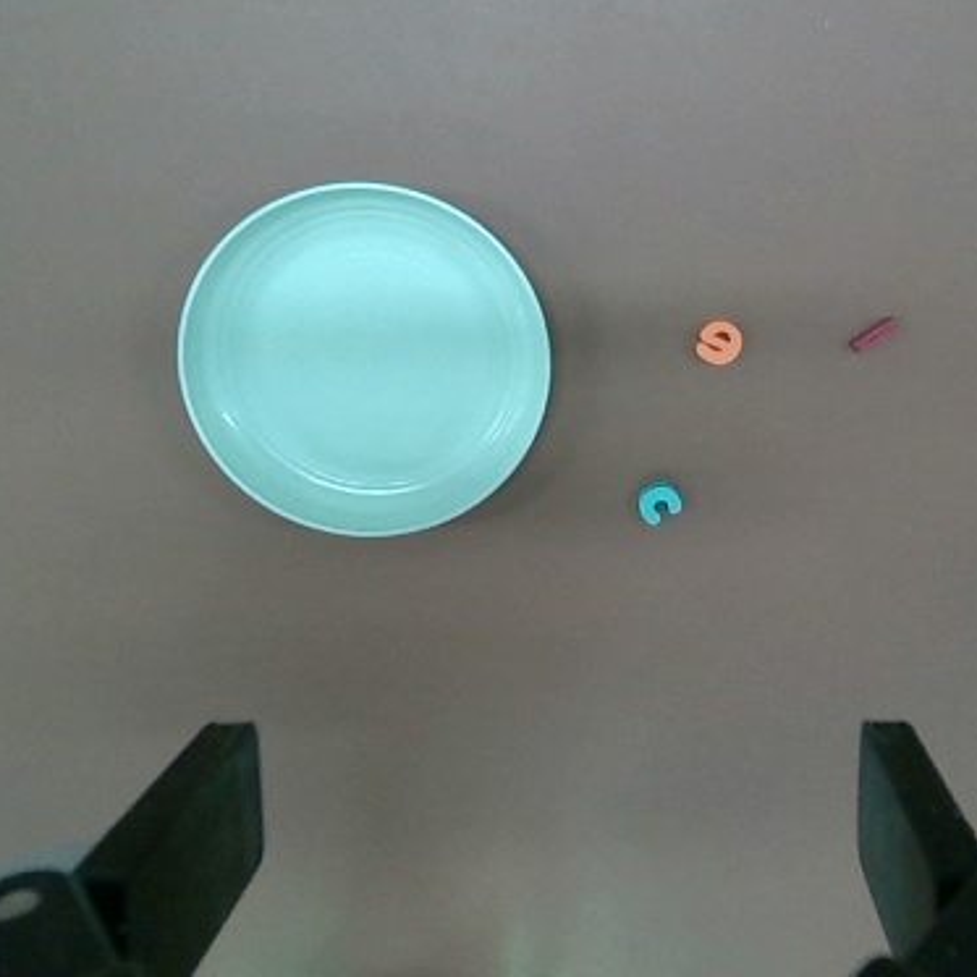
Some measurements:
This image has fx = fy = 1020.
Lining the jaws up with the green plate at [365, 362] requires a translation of 0.137 m to the left and 0.025 m up.
